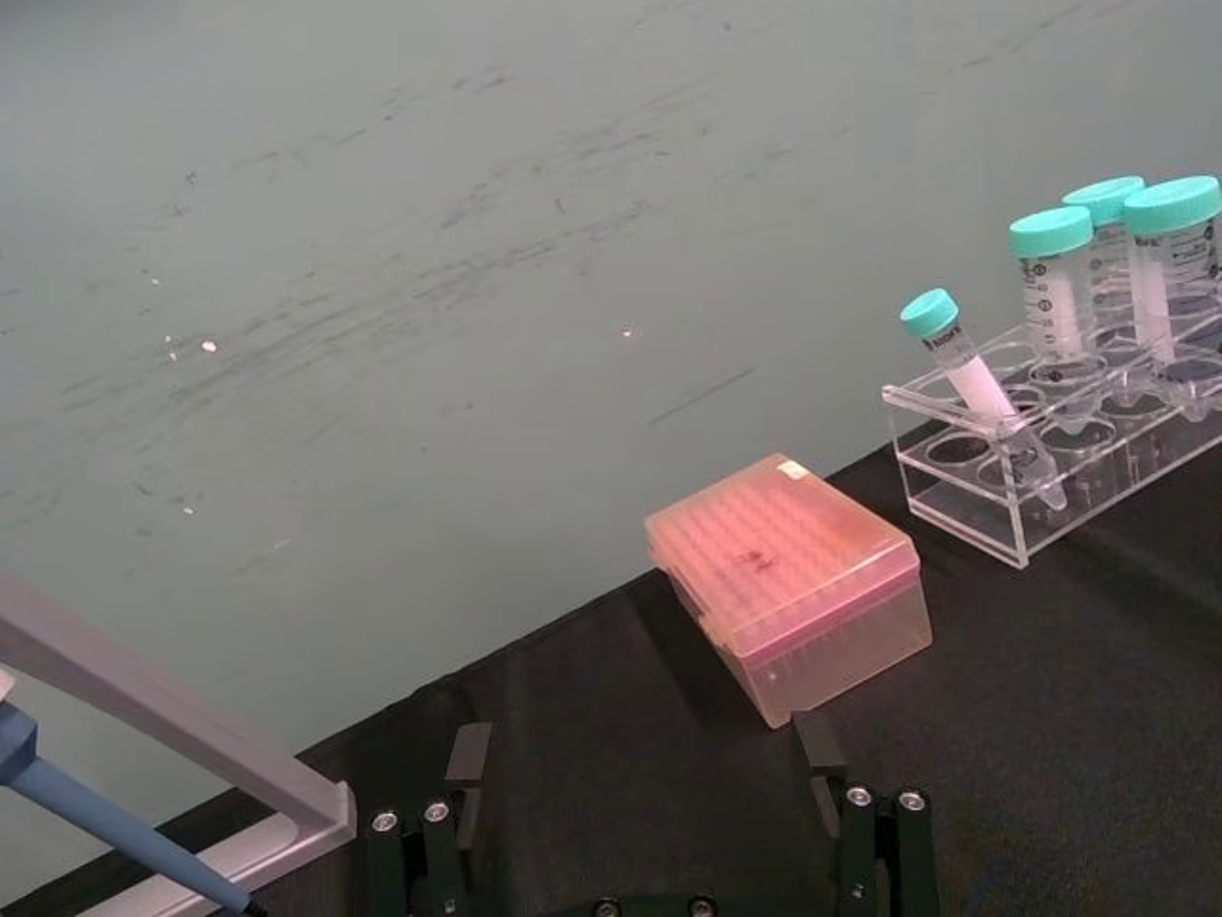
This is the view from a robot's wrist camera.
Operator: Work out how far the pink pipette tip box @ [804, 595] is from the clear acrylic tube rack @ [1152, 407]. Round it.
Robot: 8 inches
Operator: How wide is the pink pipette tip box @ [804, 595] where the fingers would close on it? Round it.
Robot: 3 inches
